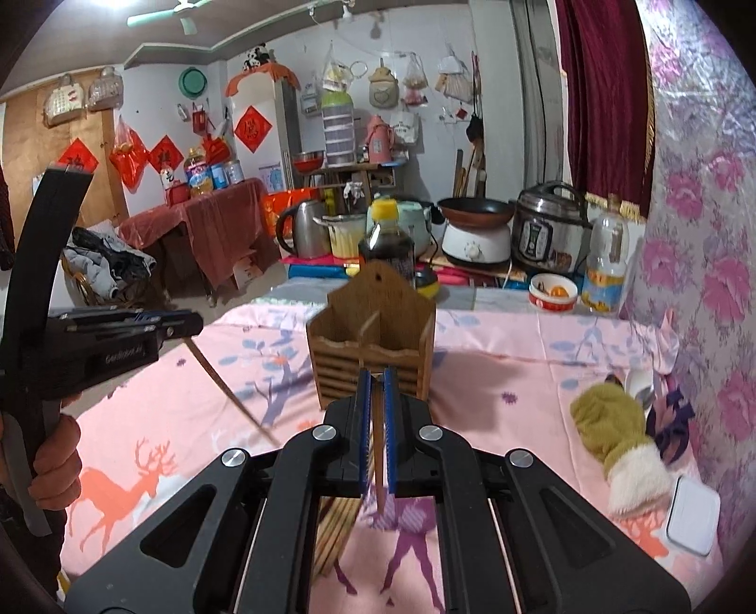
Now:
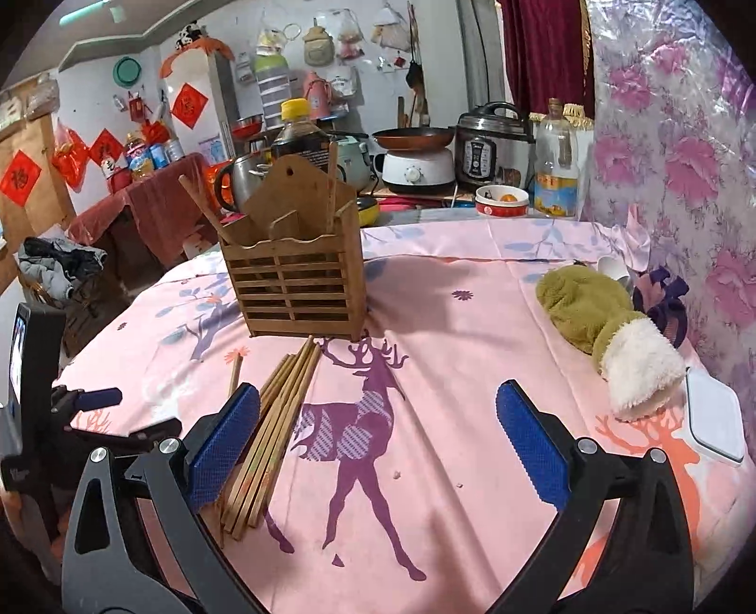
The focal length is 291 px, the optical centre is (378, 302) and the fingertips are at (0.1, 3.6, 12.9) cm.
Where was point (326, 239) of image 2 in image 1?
[410, 356]
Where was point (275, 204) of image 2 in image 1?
[359, 302]
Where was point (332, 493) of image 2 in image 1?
[392, 555]
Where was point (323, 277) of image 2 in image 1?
[399, 381]
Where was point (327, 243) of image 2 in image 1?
[410, 359]
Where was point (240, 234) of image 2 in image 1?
[324, 324]
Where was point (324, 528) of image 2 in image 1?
[382, 579]
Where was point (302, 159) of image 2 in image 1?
[390, 267]
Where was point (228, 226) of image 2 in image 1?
[315, 316]
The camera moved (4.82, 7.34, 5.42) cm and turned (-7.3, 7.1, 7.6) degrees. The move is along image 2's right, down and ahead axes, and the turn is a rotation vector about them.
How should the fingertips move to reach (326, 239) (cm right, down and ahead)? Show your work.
In image 1: (410, 356)
Lens distortion: small
Corrected for the turn = (410, 356) rotated by (7.3, -7.1, -7.6) degrees = (378, 316)
Shift in y = 316 - 239 = 77 px
Pixels from centre = 316 - 302 = 14 px
Depth = (focal length * move down - pixels from centre * move ahead) / shift = (291 * 7.34 - 14 * 5.42) / 77 = (2135.94 - 75.88) / 77 = 2060.06 / 77 = 26.8 cm
Right of the camera = (x - centre x) * depth / focal length = (326 - 378) * 26.8 / 291 = -4.8 cm
Down from the camera = (y - centre y) * depth / focal length = (239 - 302) * 26.8 / 291 = -5.8 cm
Offset = (right, down, depth) - fingertips = (-4.8, -5.8, 26.8) - (0.1, 3.6, 12.9) = (-4.9, -9.4, 13.9) cm
Between the fingers? no
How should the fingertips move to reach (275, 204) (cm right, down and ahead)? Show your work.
In image 1: (359, 302)
Lens distortion: too large to triangulate
Depth by eye: about 31.3 cm
Right of the camera: about -12.1 cm
Down from the camera: about -11.4 cm
Offset = (right, down, depth) - fingertips = (-12.1, -11.4, 31.3) - (0.1, 3.6, 12.9) = (-12.2, -15.0, 18.4) cm
Between the fingers? no
